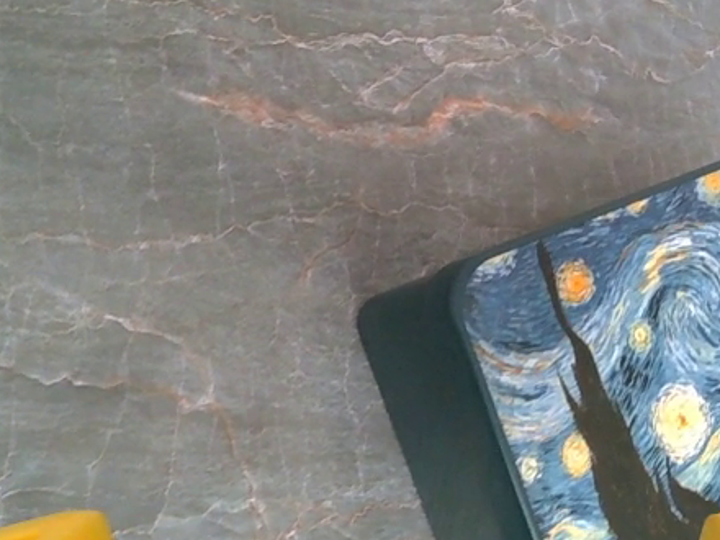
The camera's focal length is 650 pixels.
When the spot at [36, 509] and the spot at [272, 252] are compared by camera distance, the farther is the spot at [272, 252].
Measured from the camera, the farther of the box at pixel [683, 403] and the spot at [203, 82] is the spot at [203, 82].
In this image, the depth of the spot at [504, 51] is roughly 27.5 centimeters.
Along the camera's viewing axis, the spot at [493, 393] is 16.2 centimeters out.
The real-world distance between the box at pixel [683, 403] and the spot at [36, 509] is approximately 19.2 centimeters.
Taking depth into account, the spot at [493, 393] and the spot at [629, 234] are 6.6 centimeters apart.
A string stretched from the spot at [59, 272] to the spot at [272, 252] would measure 6.6 centimeters.
